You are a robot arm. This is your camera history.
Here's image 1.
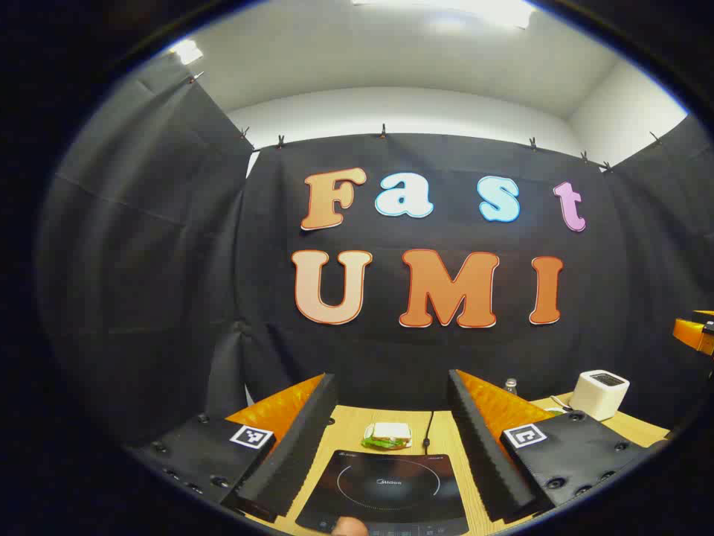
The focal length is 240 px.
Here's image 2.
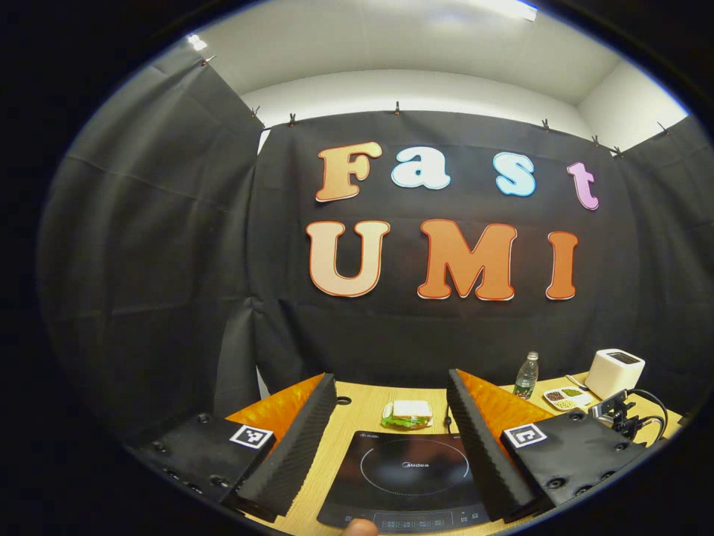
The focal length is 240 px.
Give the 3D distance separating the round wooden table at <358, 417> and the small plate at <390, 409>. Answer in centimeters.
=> 9.9 cm
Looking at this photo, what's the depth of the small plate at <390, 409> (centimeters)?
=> 59.5 cm
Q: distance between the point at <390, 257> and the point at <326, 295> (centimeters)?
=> 28.3 cm
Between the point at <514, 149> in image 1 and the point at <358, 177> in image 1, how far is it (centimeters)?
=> 74.4 cm
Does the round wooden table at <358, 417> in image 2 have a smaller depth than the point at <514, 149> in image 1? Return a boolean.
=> True
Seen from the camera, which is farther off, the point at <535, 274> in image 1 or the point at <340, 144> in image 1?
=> The point at <340, 144> in image 1
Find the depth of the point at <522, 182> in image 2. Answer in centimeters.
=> 71.1 cm
